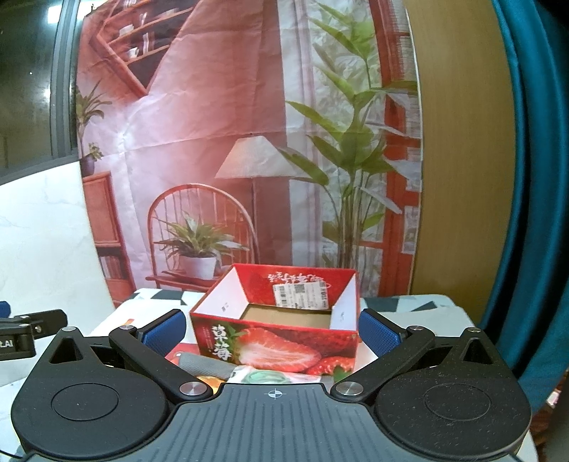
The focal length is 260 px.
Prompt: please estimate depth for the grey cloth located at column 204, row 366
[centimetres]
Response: About 46.5 centimetres.

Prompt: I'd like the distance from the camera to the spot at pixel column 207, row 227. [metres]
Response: About 0.869 metres.

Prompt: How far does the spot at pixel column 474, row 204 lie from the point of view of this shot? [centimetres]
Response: About 59.8 centimetres.

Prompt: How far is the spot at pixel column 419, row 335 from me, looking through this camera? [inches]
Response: About 3.0 inches.

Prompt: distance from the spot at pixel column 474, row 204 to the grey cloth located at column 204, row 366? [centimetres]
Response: About 80.3 centimetres.

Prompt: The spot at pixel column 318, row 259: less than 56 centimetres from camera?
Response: No.

